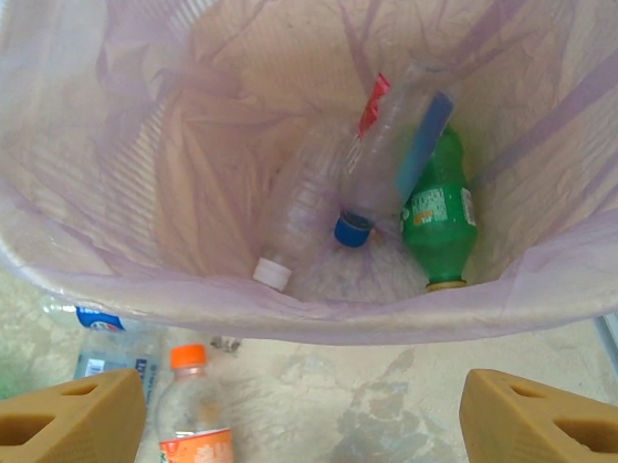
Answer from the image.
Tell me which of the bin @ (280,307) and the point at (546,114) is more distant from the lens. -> The point at (546,114)
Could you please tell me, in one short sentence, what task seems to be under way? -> Empty plastic bottles seem to be being collected into a lined bin.
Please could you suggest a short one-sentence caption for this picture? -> A gripper's view looks down into a lined bin with a few bottles inside.
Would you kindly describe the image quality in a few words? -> Slightly soft and hazy, with daylight-like lighting.
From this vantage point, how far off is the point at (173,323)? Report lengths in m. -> Approximately 0.113 meters
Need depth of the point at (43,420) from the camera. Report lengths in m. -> Approximately 0.070 meters
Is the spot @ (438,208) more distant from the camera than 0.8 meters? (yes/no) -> No
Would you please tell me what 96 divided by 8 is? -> 96 divided by 8 is 12.
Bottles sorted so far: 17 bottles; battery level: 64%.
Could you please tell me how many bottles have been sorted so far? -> So far, 17 bottles have been sorted.
